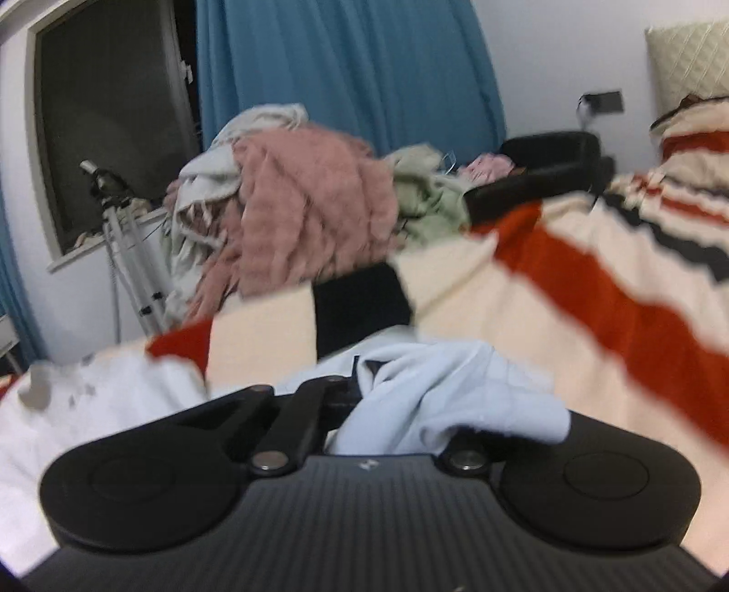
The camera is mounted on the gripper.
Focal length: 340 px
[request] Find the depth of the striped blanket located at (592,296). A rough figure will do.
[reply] 22 centimetres
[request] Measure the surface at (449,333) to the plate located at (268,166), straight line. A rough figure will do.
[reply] No plate visible
